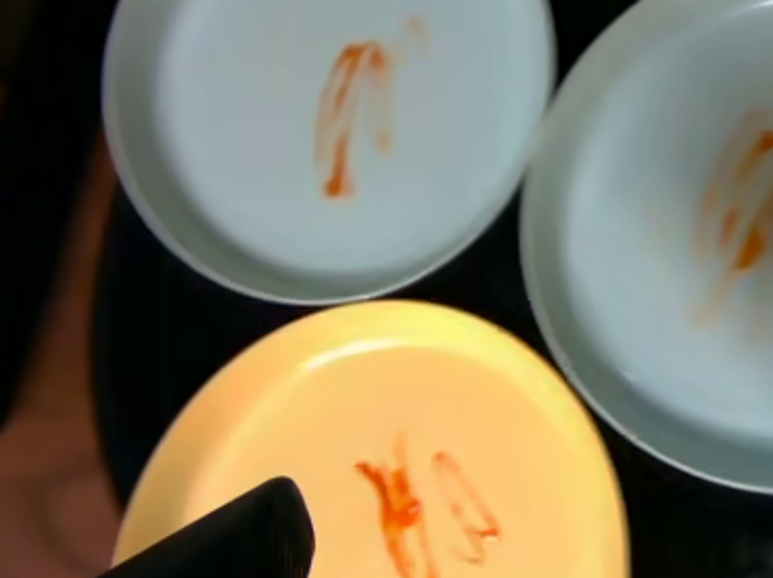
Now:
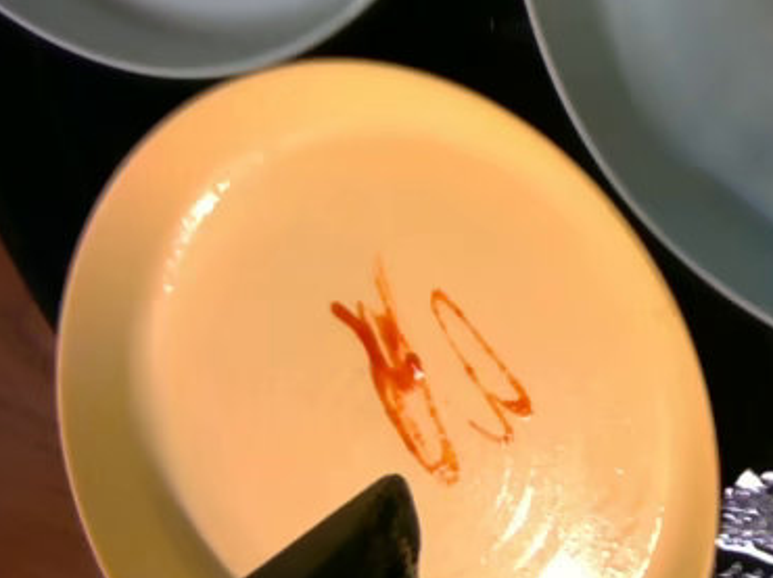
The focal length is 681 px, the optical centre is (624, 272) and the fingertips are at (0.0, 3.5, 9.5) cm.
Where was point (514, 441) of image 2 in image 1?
[483, 562]
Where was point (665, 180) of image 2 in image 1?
[602, 378]
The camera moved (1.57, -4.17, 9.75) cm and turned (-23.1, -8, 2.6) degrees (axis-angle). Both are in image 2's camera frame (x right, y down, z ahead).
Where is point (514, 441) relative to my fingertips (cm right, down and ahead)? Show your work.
Match in image 1: (483, 562)
Lens distortion: small
With the camera's turn undone = (483, 562) rotated by (23.1, 8, -2.6) degrees = (594, 272)
Parallax in y = 272 − 441 = -169 px
Pixels from centre = 272 − 272 = 0 px
Depth = (focal length × move down − pixels from centre × move ahead) / parallax = (681 × (-4.17) − 0 × 9.75) / (-169) = (-2839.77 − 0) / (-169) = -2839.77 / (-169) = 16.8 cm
Right of the camera = (x − centre x) × depth / focal length = (514 − 624) × 16.8 / 681 = -2.7 cm
Down from the camera = (y − centre y) × depth / focal length = (441 − 272) × 16.8 / 681 = 4.2 cm
Offset = (right, down, depth) − fingertips = (-2.7, 4.2, 16.8) − (0.0, 3.5, 9.5) = (-2.7, 0.7, 7.3) cm
Would closing now pinch that exact spot? no
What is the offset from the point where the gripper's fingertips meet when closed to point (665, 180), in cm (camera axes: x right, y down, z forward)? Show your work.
Match in image 1: (602, 378)
Lens distortion: small
With the camera's turn undone = (602, 378) rotated by (23.1, 8, -2.6) degrees = (698, 97)
Parallax in y = 97 − 180 = -83 px
Pixels from centre = 97 − 272 = -175 px
Depth = (focal length × move down − pixels from centre × move ahead) / parallax = (681 × (-4.17) − (-175) × 9.75) / (-83) = (-2839.77 − (-1706.25)) / (-83) = -1133.52 / (-83) = 13.7 cm
Right of the camera = (x − centre x) × depth / focal length = (665 − 624) × 13.7 / 681 = 0.8 cm
Down from the camera = (y − centre y) × depth / focal length = (180 − 272) × 13.7 / 681 = -1.9 cm
Offset = (right, down, depth) − fingertips = (0.8, -1.9, 13.7) − (0.0, 3.5, 9.5) = (0.8, -5.4, 4.2) cm
Would closing now pinch that exact spot? no
